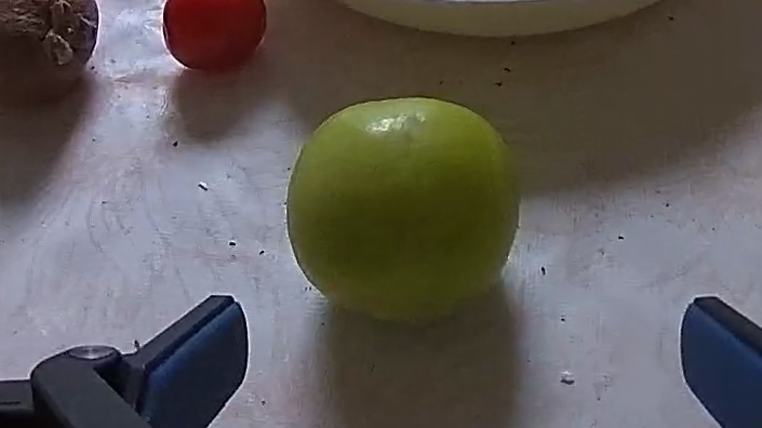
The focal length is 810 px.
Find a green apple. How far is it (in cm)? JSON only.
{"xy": [402, 210], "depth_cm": 16.7}
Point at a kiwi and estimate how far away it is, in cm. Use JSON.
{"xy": [18, 37], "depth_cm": 23.1}
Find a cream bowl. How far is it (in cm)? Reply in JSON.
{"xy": [502, 10], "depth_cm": 22.2}
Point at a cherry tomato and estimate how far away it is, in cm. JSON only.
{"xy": [215, 22], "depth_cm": 24.4}
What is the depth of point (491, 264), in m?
0.18
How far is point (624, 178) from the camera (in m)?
0.22
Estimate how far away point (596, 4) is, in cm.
22.4
